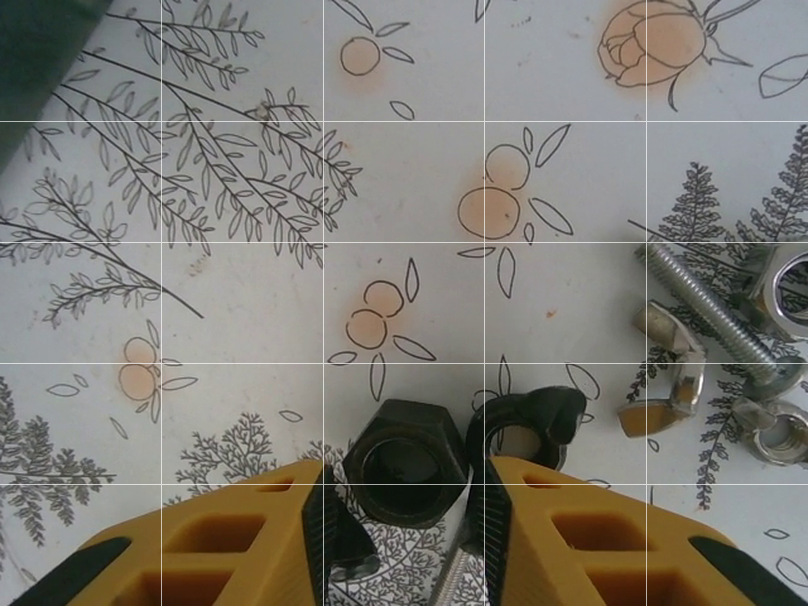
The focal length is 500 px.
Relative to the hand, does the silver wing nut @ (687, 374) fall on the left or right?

right

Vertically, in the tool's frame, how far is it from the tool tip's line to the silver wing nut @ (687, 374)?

up by 1.9 centimeters

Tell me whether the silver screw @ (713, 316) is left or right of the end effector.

right

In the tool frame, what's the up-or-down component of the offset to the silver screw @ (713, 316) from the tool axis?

up by 2.8 centimeters

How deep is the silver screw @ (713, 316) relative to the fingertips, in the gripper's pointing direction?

1.5 centimeters

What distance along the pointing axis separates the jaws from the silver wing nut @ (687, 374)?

0.8 centimeters

